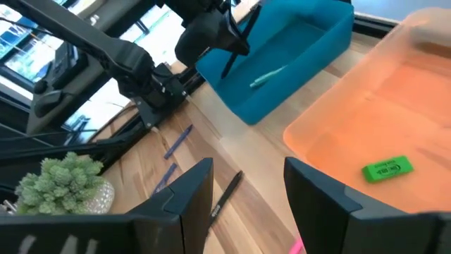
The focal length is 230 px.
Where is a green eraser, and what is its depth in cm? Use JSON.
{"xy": [387, 169], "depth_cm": 26.5}
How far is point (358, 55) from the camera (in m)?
0.389
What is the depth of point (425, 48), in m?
0.326
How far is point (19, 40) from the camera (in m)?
2.631
